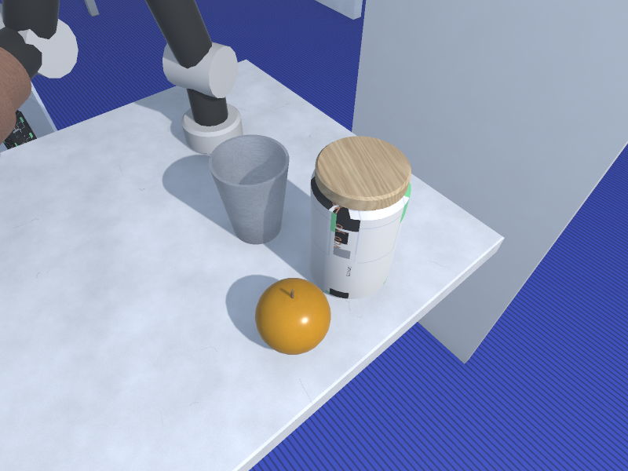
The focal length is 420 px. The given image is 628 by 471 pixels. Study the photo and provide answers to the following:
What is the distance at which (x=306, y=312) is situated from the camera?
344 millimetres

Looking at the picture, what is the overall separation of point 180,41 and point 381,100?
22.87 inches

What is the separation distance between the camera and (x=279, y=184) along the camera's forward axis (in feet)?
1.307

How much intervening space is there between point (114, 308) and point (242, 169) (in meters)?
0.188

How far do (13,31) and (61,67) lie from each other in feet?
0.164

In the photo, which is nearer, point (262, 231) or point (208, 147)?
point (262, 231)

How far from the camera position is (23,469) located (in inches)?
12.59

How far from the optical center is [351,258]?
363mm

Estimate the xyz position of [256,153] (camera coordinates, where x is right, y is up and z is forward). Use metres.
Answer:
(-0.060, 0.085, 0.440)

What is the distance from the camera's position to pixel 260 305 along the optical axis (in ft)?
1.173

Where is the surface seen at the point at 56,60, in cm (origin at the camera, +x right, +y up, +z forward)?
(-26.5, 18.0, 43.5)

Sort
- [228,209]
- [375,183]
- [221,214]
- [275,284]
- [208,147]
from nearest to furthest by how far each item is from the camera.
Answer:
[375,183] → [275,284] → [228,209] → [221,214] → [208,147]

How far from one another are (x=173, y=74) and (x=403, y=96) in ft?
1.756

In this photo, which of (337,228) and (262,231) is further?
(262,231)

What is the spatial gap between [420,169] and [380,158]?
642 millimetres

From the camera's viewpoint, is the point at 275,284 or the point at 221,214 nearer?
the point at 275,284

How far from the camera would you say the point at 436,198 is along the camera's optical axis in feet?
1.680

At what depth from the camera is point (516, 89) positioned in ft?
2.252

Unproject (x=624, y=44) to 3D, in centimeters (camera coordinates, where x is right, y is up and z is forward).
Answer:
(40.1, 24.7, 54.6)

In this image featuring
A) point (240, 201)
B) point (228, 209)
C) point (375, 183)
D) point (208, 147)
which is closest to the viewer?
point (375, 183)

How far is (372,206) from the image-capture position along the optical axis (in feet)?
1.041

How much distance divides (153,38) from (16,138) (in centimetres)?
129.2

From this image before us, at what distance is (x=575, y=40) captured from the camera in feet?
1.924
